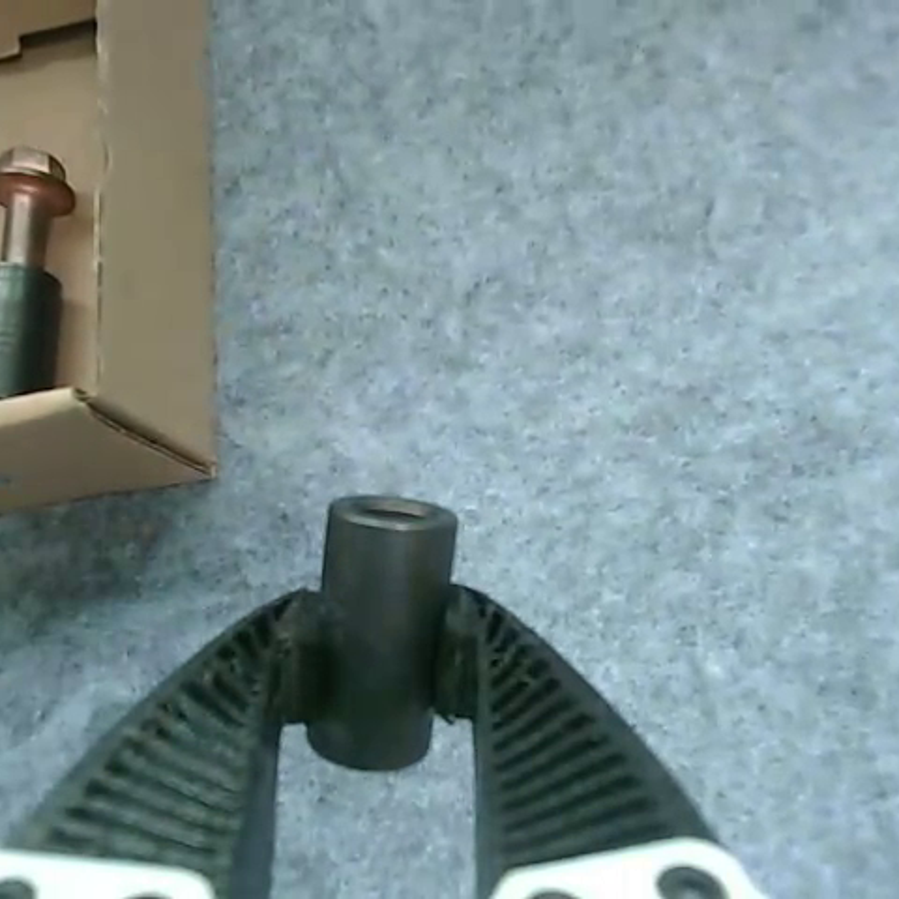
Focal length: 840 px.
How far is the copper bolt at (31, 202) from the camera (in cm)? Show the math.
True size ≈ 2.6 cm
Endpoints: (18, 148), (44, 256)
Size in the image = √((44 - 18)² + (256 - 148)²) = 111 px
Distance from the camera = focal length × true size / size in the image = 840 × 2.6 / 111 = 19.7 cm
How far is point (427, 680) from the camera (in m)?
0.119
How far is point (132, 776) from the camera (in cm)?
8.6
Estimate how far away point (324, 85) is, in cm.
21.7
